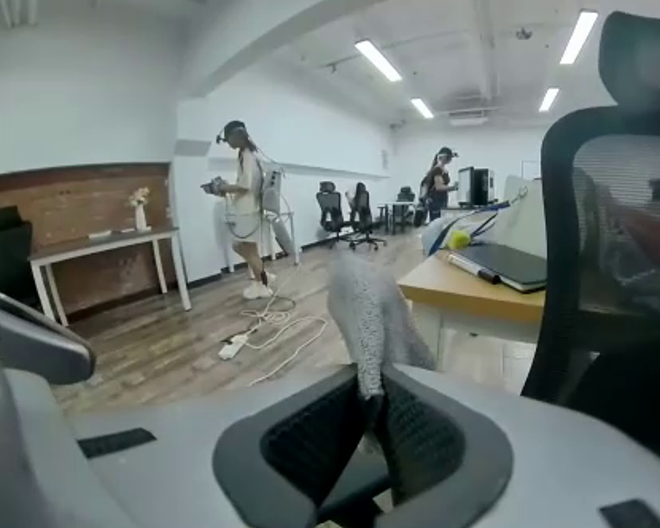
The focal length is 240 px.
**Question:** how far is it the cloth at x=366, y=310 to the surface at x=434, y=128
Tell me briefly.
**Answer:** 6.18 m or so.

**Question:** Looking at this photo, would you say the cloth at x=366, y=310 is nearer to the camera than the person at x=244, y=210?
**Answer:** yes

**Question:** Estimate depth: the surface at x=419, y=399. Tell me briefly.
**Answer:** Close to 0.07 m.

